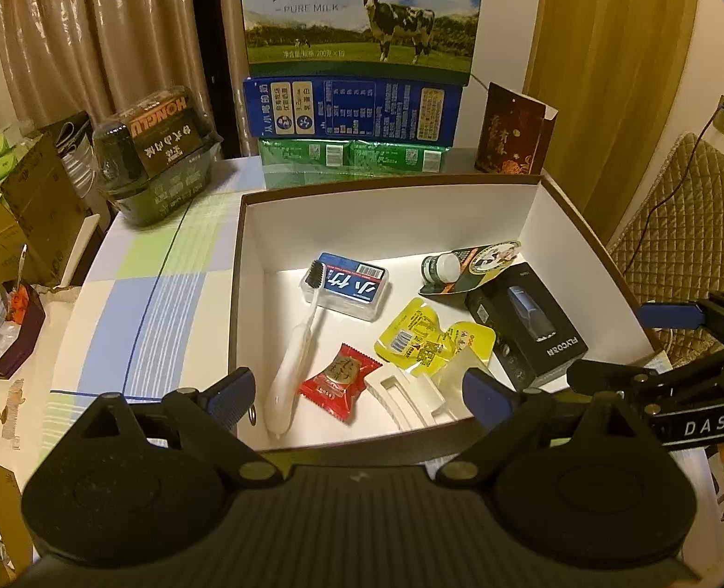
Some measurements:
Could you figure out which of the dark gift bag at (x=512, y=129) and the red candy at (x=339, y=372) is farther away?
Of the dark gift bag at (x=512, y=129) and the red candy at (x=339, y=372), the more distant from the viewpoint is the dark gift bag.
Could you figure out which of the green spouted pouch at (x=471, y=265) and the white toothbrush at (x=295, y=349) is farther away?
Of the green spouted pouch at (x=471, y=265) and the white toothbrush at (x=295, y=349), the more distant from the viewpoint is the green spouted pouch.
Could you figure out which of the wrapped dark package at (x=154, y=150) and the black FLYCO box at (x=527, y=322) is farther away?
Of the wrapped dark package at (x=154, y=150) and the black FLYCO box at (x=527, y=322), the more distant from the viewpoint is the wrapped dark package.
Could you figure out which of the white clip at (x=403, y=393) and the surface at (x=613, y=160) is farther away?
Of the white clip at (x=403, y=393) and the surface at (x=613, y=160), the more distant from the viewpoint is the surface at (x=613, y=160).
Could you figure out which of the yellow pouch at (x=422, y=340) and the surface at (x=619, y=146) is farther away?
Of the yellow pouch at (x=422, y=340) and the surface at (x=619, y=146), the more distant from the viewpoint is the surface at (x=619, y=146).
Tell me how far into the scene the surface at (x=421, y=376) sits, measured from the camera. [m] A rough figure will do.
Seen from the camera, the surface at (x=421, y=376) lies at a depth of 0.29 meters.
